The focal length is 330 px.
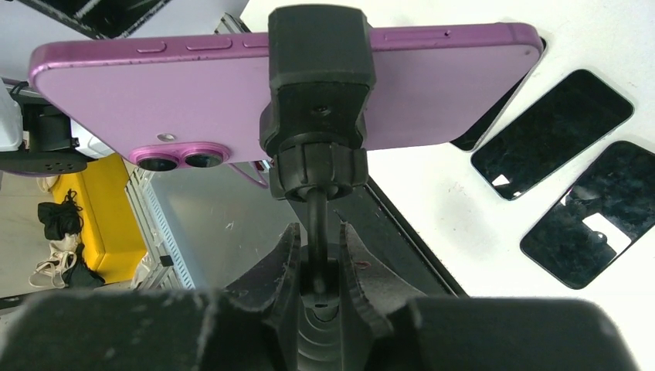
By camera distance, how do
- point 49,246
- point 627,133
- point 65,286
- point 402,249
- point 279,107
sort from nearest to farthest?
point 279,107 → point 627,133 → point 402,249 → point 65,286 → point 49,246

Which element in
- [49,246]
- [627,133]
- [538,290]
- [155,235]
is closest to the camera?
[627,133]

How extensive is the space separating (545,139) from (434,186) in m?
0.134

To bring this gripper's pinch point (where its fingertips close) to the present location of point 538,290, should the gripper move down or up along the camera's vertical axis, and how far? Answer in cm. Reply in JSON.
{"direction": "down", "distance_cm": 9.4}

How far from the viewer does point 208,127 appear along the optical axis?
11.9 centimetres

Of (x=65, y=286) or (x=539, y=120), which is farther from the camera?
(x=65, y=286)

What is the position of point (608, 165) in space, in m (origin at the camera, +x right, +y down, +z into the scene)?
(0.280, -0.024, 0.329)

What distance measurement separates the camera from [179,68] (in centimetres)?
9.0

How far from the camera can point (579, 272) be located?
34.0cm

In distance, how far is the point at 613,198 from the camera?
1.071 feet

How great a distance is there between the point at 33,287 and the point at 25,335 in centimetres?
299.0

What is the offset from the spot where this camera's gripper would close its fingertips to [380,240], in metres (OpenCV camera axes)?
(0.077, 0.057, 0.332)

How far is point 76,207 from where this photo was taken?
7.843 feet

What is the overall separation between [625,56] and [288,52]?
0.405 m

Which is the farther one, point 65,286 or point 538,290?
point 65,286

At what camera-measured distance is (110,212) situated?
239.4 centimetres

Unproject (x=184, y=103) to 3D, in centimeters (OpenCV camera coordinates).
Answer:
(-4.5, -2.7, 10.4)

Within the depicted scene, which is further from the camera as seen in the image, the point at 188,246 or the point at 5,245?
the point at 5,245

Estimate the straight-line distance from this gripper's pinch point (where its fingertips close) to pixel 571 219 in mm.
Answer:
323

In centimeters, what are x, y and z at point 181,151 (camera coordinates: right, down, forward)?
(-5.8, -1.4, 13.1)

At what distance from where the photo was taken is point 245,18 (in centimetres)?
67.3

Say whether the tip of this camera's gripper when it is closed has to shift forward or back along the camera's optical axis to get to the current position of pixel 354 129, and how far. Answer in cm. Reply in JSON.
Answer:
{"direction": "back", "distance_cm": 4.9}

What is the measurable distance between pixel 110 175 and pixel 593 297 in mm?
3009

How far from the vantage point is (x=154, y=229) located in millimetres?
865

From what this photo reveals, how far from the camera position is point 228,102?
10.7 cm

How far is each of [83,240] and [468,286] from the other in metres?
2.680

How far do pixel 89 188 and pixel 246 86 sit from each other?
9.454 feet
